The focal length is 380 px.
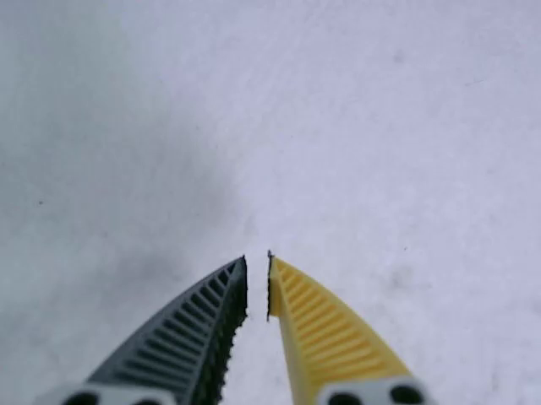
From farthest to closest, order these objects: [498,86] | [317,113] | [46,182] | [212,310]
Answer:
[498,86]
[317,113]
[46,182]
[212,310]

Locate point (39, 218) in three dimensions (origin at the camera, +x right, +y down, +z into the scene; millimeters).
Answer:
(-83, 6, 138)

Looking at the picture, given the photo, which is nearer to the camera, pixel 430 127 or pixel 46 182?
pixel 46 182

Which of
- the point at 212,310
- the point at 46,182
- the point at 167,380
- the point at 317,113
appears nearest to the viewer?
the point at 167,380

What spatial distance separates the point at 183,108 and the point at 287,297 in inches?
3.44

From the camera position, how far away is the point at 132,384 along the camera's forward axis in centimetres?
7.6

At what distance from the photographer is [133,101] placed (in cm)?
14.9

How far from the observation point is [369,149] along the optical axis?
0.168 metres

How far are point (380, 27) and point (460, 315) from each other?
0.134m

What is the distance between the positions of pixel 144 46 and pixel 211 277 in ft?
0.321

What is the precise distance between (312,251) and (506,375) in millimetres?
106

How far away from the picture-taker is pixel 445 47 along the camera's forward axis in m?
0.181

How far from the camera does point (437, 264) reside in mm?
169

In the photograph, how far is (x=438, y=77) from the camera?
0.179 meters

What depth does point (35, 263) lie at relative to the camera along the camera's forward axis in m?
0.137

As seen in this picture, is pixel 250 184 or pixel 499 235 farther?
pixel 499 235

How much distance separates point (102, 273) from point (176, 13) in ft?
0.352

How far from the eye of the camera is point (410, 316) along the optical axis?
6.46 inches

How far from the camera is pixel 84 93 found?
14.6 centimetres

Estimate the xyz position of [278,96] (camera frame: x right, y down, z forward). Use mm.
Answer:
(3, -45, 162)

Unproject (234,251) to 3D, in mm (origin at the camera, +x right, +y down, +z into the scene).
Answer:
(-14, 19, 151)

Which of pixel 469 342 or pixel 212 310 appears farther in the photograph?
pixel 469 342

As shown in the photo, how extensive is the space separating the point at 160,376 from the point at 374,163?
0.406ft
